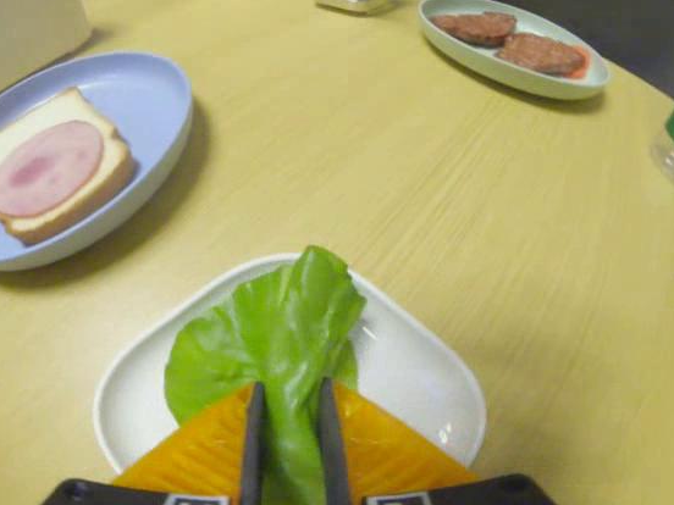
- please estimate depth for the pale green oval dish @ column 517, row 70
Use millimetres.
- 267 millimetres
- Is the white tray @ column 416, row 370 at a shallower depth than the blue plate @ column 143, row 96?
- Yes
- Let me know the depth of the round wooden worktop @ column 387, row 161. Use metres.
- 0.247 metres
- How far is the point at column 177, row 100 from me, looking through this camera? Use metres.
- 0.243 metres
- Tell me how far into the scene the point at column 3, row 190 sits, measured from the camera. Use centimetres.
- 18.7 centimetres
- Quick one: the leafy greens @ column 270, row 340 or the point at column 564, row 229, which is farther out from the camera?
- The point at column 564, row 229
